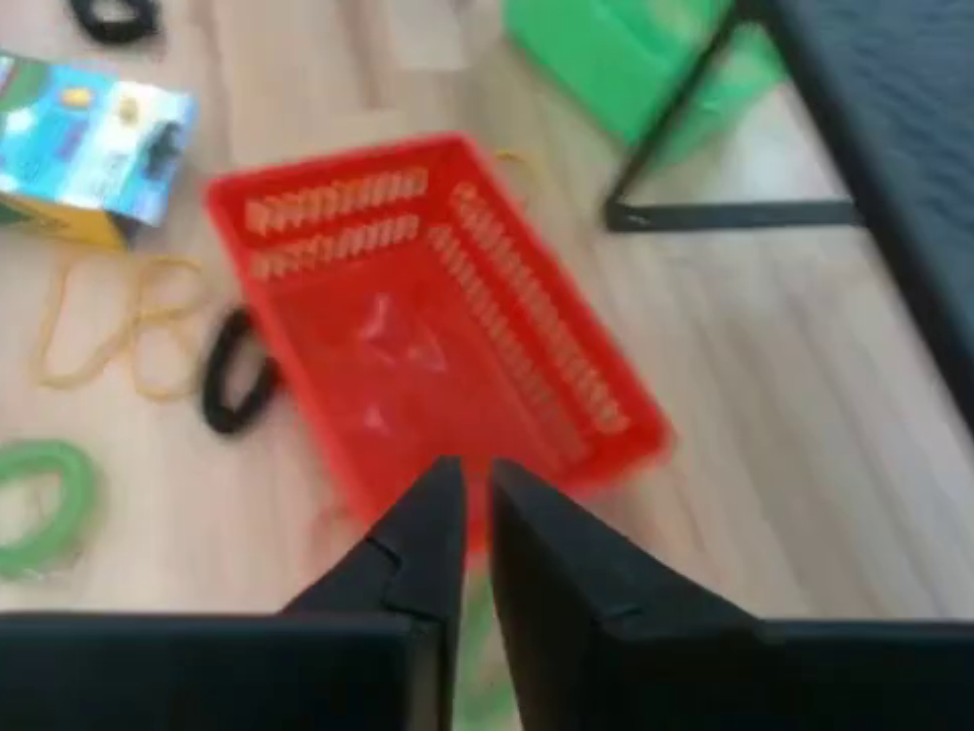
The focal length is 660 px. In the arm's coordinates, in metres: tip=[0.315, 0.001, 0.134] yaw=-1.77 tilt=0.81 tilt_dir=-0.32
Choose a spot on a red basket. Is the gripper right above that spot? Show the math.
Red basket: pixel (439, 344)
Where the gripper would land: (402, 589)
Gap right in the image: about 0.014 m
Gap up in the image: about 0.101 m
Image right, in the arm's axes = (cos(yaw), sin(yaw)) = (cos(-1.77), sin(-1.77)) = (-0.198, -0.980)
Image up, in the arm's axes = (-sin(yaw), cos(yaw)) = (0.980, -0.198)
Move = gap right * image right + gap up * image up = 0.014 * (-0.198, -0.980) + 0.101 * (0.980, -0.198) = (0.096, -0.034) m
Goal = tip + move = (0.315, 0.001) + (0.096, -0.034) = (0.411, -0.033) m
Length of the move = sqrt(0.096^2 + (-0.034)^2) = 0.102 m
Lined up (within 0.02 m)? 0.102 >= 0.02, so no
